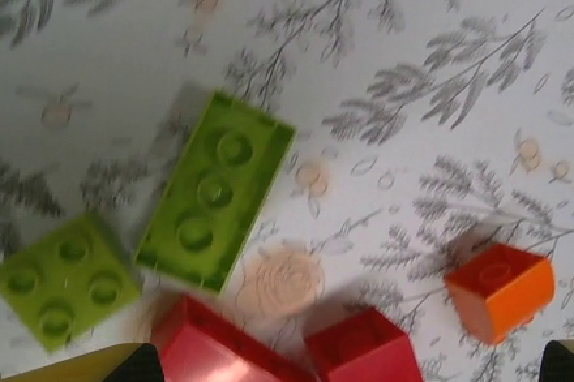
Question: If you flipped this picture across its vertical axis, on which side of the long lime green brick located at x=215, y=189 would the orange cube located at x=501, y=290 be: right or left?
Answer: left

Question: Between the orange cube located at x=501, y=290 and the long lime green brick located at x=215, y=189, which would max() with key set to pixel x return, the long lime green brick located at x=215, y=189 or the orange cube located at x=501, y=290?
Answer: the orange cube

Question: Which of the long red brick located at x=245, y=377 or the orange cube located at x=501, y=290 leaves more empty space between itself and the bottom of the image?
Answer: the orange cube

